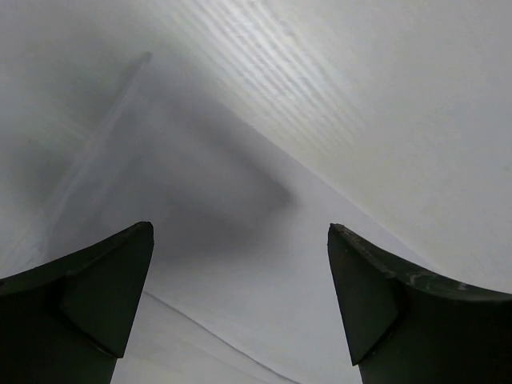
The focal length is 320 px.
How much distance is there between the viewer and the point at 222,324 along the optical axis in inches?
8.86

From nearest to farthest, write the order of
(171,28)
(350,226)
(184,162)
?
1. (171,28)
2. (184,162)
3. (350,226)

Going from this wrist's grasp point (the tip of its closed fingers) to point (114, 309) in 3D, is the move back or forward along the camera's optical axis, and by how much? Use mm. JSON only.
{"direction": "back", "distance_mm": 40}

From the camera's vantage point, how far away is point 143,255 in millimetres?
137

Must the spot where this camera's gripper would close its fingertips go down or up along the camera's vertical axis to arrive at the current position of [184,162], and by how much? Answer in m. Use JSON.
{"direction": "up", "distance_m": 0.035}

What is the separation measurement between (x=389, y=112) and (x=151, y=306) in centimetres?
19.2

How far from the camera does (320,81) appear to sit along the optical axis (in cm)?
16.6

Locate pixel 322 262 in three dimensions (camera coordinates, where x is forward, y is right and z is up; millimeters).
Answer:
(218, 50, -47)

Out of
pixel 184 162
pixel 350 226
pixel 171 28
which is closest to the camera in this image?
pixel 171 28

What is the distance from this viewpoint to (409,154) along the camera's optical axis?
195 millimetres

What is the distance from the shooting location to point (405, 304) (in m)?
0.074

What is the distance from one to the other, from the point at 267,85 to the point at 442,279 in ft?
0.392

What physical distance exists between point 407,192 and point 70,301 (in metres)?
0.198

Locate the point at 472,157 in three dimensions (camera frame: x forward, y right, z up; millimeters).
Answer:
(204, 146, 24)

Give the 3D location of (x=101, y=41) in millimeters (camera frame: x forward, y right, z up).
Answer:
(141, -67, 70)

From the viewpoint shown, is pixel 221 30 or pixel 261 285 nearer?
pixel 221 30

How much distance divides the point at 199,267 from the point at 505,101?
0.217 metres

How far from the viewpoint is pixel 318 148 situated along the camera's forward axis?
182mm

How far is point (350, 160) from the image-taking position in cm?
18.9

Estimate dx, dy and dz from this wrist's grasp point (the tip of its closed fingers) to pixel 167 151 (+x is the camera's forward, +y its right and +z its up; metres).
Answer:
(0.017, -0.039, 0.040)

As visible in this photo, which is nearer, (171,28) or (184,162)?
(171,28)

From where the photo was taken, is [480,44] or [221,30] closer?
[221,30]

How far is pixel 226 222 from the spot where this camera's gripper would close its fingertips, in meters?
0.043

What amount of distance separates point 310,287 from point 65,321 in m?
0.174

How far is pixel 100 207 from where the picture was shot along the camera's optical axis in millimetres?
173

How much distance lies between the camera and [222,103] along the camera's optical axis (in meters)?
0.162
